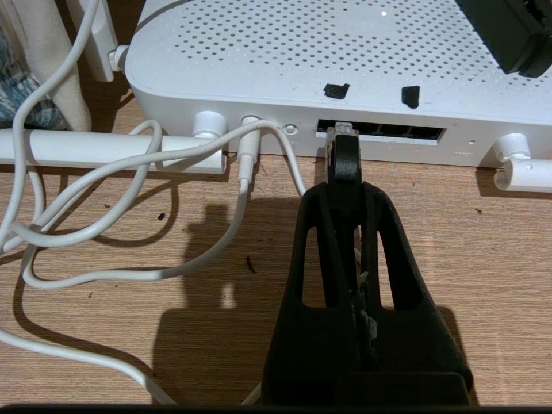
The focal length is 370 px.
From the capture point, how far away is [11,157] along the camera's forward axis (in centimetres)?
14.6

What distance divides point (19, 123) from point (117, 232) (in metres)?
0.051

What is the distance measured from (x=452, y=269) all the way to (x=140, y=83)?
146mm

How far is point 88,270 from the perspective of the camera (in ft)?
0.491

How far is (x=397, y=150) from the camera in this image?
166 millimetres

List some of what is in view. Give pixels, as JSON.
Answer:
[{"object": "black ethernet cable", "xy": [344, 158]}]

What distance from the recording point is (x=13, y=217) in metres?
0.132

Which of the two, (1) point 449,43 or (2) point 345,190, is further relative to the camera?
(1) point 449,43

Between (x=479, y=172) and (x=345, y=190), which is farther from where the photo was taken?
(x=479, y=172)

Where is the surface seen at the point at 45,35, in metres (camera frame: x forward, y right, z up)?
(0.138, -0.079, 0.059)

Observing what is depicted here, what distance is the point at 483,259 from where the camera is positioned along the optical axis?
0.151 m

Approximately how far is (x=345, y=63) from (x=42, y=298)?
14.8cm

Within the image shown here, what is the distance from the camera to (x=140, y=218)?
6.34 inches

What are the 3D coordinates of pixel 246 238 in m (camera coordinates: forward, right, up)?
(0.156, -0.011, -0.013)

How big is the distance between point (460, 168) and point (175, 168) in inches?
5.13

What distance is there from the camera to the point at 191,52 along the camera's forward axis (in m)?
0.158

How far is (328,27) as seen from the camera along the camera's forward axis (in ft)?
0.547
